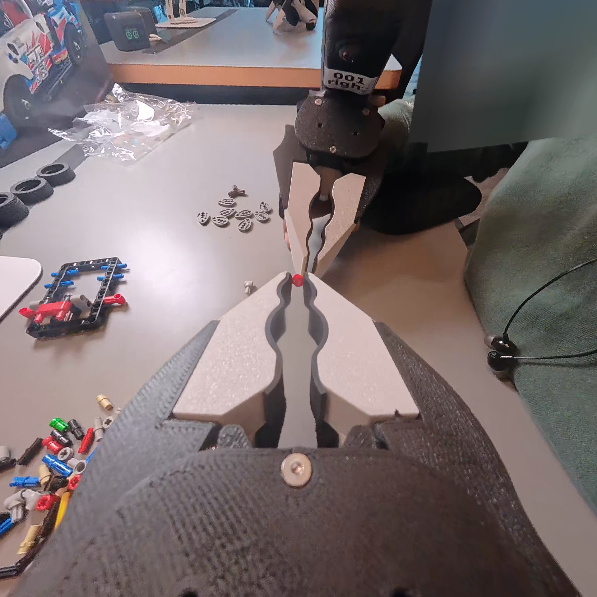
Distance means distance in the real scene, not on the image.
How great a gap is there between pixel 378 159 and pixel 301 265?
111mm

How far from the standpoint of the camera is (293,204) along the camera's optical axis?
210mm

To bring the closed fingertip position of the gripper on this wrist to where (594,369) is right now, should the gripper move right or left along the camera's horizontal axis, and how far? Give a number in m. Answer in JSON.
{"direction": "right", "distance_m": 0.180}

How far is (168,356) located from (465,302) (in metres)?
0.28

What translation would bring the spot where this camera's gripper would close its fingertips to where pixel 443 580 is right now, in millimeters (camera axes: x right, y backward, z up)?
(22, 115, -57)

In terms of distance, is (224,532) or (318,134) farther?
(318,134)

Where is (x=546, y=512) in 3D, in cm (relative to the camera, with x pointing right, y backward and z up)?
(15.3, -15.4, -13.2)

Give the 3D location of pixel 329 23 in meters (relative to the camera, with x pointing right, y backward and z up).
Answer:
(0.017, -0.137, 0.151)

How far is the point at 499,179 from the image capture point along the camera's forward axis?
351 mm

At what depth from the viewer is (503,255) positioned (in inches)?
8.66

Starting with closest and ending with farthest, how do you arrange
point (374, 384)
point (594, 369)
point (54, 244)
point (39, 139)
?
point (374, 384) < point (594, 369) < point (54, 244) < point (39, 139)

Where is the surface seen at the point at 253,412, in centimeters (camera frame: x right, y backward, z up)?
(-1.2, -6.8, -3.1)

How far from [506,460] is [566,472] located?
0.04 m

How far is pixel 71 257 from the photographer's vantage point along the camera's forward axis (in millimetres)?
283

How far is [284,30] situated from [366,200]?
98.9 cm

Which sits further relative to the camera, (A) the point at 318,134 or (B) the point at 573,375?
(A) the point at 318,134

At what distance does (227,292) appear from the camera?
25.6 cm

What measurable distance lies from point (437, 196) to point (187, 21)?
1.16 m

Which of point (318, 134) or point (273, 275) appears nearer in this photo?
point (318, 134)

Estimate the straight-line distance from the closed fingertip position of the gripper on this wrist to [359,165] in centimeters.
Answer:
12.6

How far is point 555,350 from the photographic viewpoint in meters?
0.17

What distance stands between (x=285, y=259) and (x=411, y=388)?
0.23m

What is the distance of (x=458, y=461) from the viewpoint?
2.18 inches

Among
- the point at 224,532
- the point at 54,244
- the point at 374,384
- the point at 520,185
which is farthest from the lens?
the point at 54,244

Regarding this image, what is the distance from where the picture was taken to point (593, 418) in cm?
15.1

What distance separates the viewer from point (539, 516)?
0.15m

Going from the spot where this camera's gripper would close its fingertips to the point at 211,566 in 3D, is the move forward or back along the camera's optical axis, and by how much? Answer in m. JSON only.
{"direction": "back", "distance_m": 0.114}
